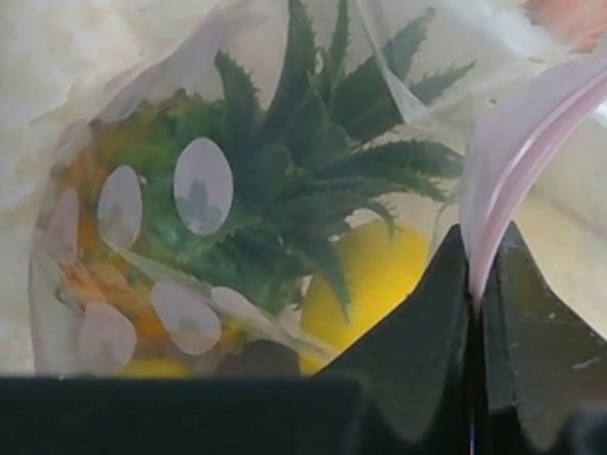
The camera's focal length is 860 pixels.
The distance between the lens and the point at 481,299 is 10.8 cm.
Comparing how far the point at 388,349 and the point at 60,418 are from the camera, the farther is the point at 388,349.
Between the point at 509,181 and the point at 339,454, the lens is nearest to the point at 339,454.
